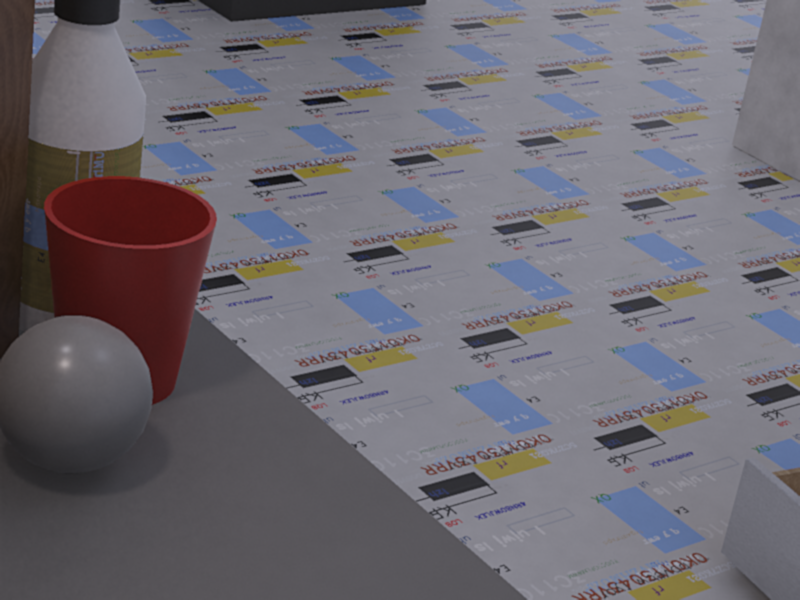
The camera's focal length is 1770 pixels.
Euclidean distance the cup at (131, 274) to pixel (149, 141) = 6.9 feet.
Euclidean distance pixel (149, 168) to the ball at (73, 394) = 6.8 feet.
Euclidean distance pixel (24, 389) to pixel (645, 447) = 5.1 feet.
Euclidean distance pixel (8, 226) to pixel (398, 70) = 8.4 feet.
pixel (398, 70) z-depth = 10.9 feet.
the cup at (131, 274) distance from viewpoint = 2.5 feet.
